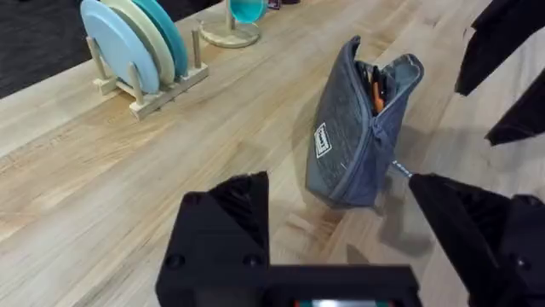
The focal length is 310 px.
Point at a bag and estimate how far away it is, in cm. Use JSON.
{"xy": [353, 136], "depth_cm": 29.4}
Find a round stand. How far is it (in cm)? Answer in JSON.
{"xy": [228, 37], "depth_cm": 51.0}
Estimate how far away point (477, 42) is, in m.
0.272
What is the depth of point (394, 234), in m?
0.321
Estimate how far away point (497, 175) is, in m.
0.394
